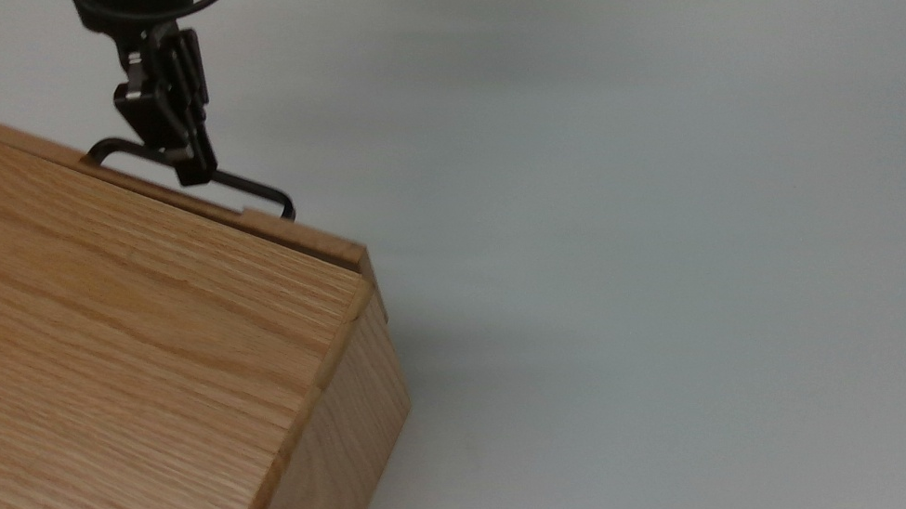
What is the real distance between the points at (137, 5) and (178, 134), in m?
0.089
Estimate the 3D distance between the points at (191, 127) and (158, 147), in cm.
3.1
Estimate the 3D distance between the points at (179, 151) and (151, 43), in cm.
8.4
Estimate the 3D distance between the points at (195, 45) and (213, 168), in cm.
9.5
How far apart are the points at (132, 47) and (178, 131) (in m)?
0.062
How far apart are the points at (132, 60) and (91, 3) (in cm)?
4.1
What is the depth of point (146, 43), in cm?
54.7
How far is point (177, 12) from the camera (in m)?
0.550
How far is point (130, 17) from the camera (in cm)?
53.3
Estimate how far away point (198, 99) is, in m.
0.627
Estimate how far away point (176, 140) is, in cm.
57.6
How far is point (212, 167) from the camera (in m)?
0.649
